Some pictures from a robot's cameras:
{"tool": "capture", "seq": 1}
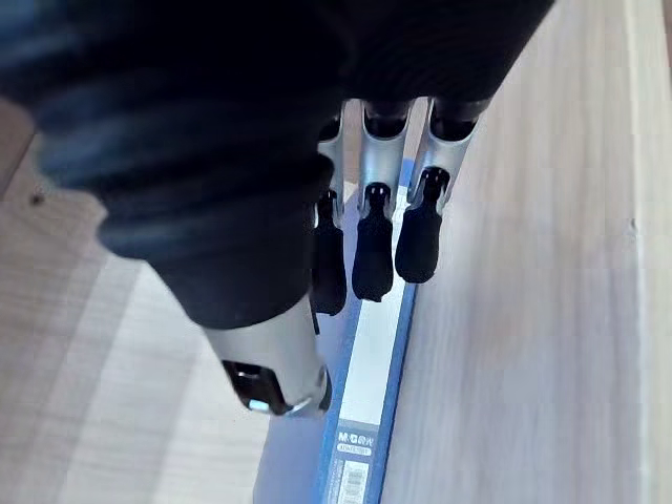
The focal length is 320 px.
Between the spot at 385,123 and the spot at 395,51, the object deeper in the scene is the spot at 385,123.
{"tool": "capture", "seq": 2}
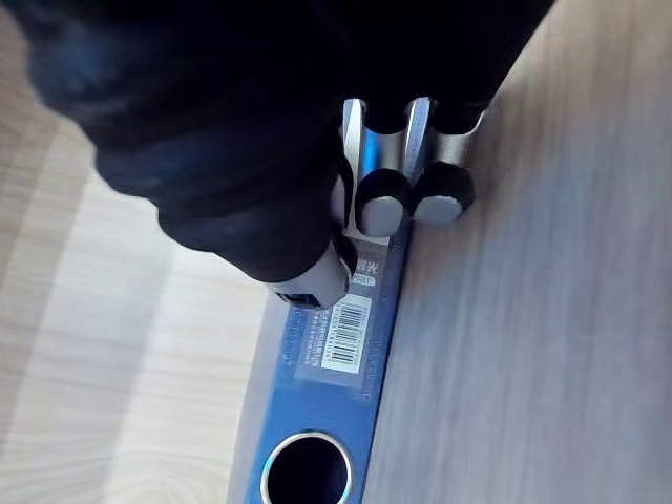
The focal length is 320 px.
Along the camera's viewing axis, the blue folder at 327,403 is 6 inches out.
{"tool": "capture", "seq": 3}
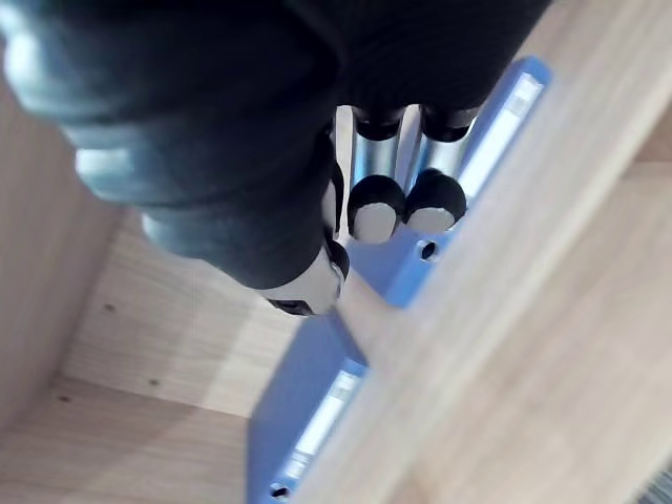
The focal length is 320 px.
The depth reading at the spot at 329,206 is 4 inches.
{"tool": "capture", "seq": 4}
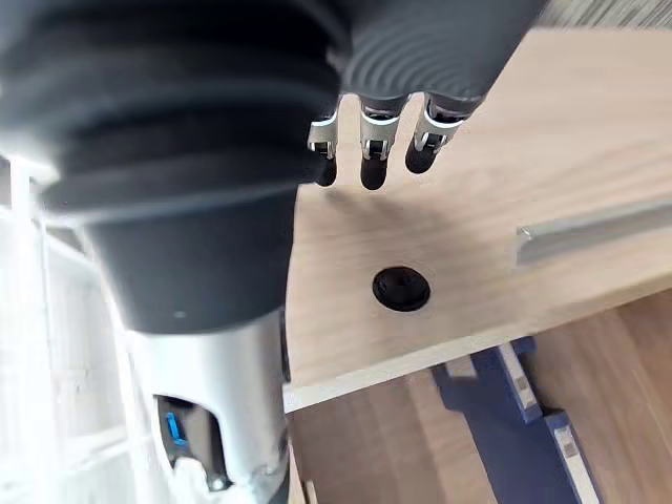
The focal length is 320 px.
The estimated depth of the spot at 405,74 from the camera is 3 inches.
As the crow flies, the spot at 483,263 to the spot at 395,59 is 5 inches.
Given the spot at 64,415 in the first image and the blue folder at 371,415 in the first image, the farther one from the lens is the spot at 64,415 in the first image.
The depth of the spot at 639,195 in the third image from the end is 3 inches.
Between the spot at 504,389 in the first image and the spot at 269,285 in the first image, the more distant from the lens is the spot at 504,389 in the first image.
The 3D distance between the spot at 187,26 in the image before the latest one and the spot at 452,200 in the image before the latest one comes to 4 inches.
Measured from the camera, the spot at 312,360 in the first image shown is 3 inches away.
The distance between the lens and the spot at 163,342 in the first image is 14 inches.
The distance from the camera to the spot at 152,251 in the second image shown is 12 inches.
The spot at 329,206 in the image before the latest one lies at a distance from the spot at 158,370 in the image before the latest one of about 22 inches.
